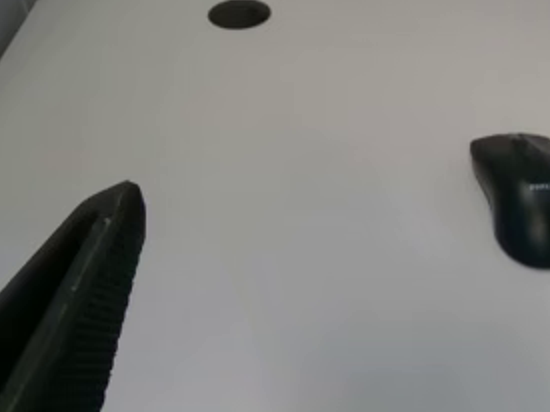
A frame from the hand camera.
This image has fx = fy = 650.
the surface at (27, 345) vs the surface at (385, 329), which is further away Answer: the surface at (385, 329)
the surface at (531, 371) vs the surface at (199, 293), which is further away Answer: the surface at (199, 293)
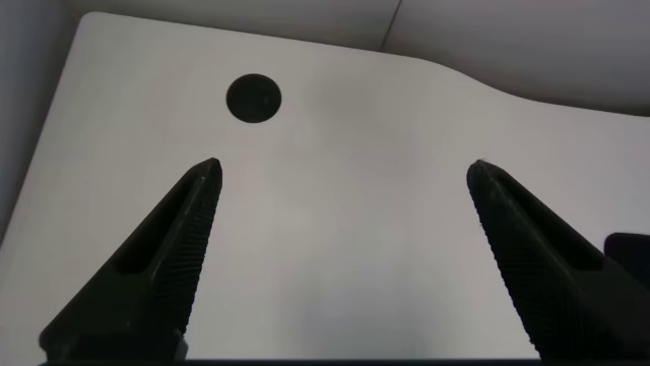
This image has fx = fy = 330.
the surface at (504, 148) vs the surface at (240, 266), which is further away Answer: the surface at (504, 148)
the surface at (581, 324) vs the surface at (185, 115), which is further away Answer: the surface at (185, 115)
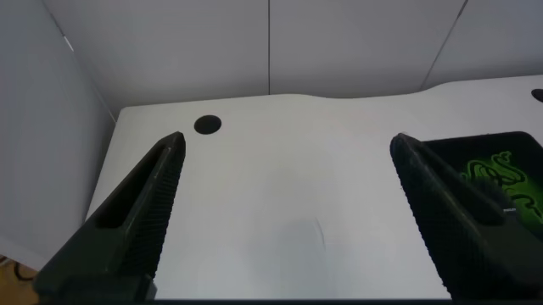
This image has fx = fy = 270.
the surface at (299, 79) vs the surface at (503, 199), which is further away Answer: the surface at (299, 79)
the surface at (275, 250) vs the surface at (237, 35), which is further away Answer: the surface at (237, 35)
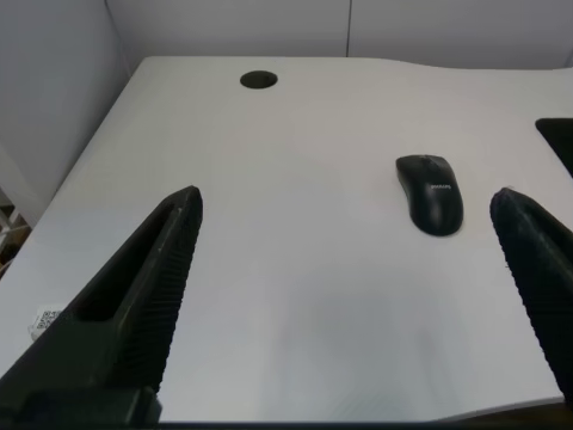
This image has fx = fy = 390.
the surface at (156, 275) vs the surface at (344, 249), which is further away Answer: the surface at (344, 249)
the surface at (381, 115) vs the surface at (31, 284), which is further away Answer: the surface at (381, 115)
